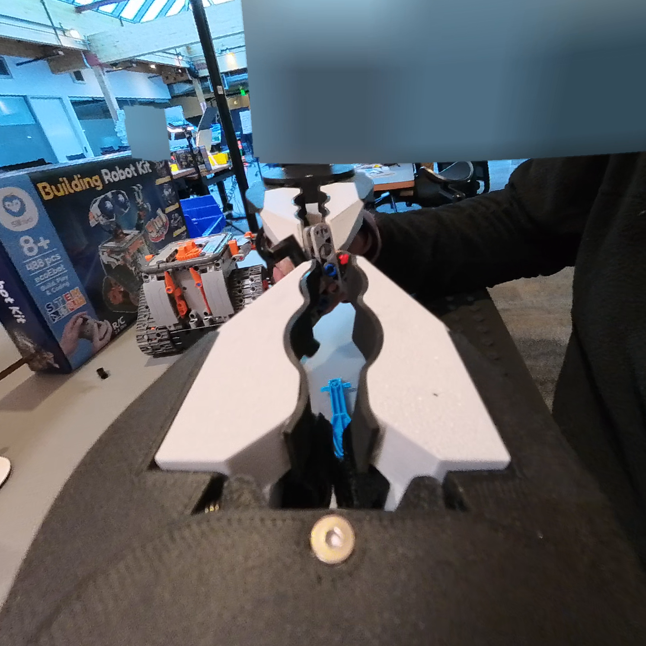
**Question:** How far is point (628,365) from where the picture was taken?
A: 0.358 meters
B: 0.221 meters
C: 0.580 meters
D: 0.939 meters
**Answer:** B

**Question:** How much further from the camera does the dark blue kit box at pixel (55,255) appear to be than point (116,538)?
A: 0.184 meters
B: 0.354 meters
C: 0.050 meters
D: 0.096 meters
**Answer:** B

**Question:** Report the depth difference of point (428,183) with respect to point (576,229).
A: 2.351 meters
B: 1.665 meters
C: 1.179 meters
D: 0.835 meters
**Answer:** B

**Question:** Give me the depth of point (591,465).
A: 0.238 meters
B: 0.114 meters
C: 0.054 meters
D: 0.026 meters
**Answer:** A

